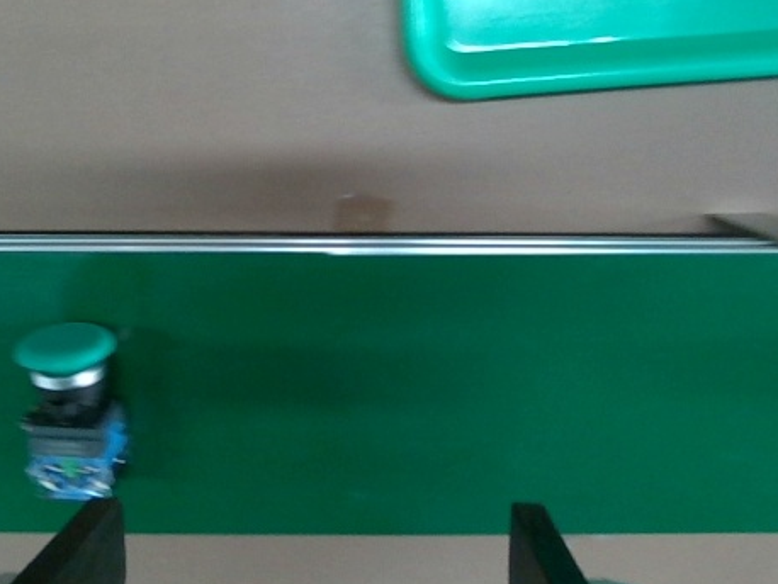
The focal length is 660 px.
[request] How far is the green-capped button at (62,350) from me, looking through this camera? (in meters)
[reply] The depth is 0.283 meters.
